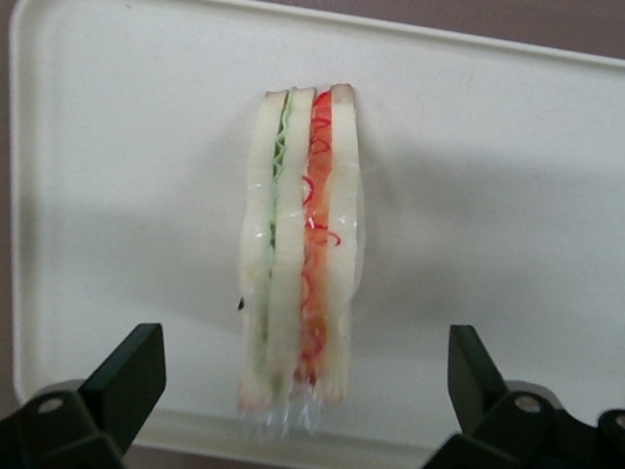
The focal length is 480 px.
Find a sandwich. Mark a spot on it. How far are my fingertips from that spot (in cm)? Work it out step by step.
Where the fingertips would meet: at (310, 331), depth: about 16.3 cm
Sandwich: at (302, 246), depth: about 18.8 cm
Ahead = object depth - fingertip depth = 18.8 - 16.3 = 2.5 cm
Right of the fingertips: about -0.5 cm
Down from the fingertips: about -2.5 cm
Straight-line distance = sqrt(ahead^2 + right^2 + down^2) = sqrt(2.5^2 + (-0.5)^2 + (-2.5)^2) = 3.6 cm
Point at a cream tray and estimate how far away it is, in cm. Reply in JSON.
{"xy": [518, 195], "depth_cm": 26.3}
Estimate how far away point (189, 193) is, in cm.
26.7
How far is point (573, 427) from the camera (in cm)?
10.3
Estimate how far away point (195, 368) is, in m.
0.292
